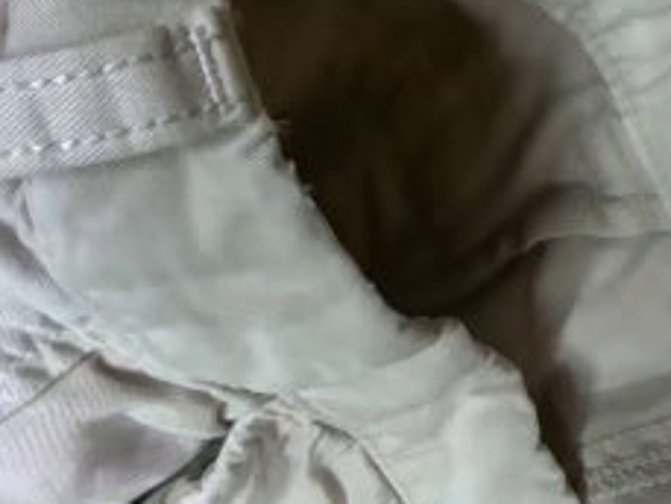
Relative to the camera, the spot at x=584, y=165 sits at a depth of 7 inches.
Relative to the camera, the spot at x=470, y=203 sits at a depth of 7 inches.
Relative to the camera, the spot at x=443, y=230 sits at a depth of 7 inches.
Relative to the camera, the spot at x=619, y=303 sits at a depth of 7 inches.
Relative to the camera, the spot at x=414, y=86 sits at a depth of 7 inches.
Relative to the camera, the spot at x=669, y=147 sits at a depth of 6 inches.
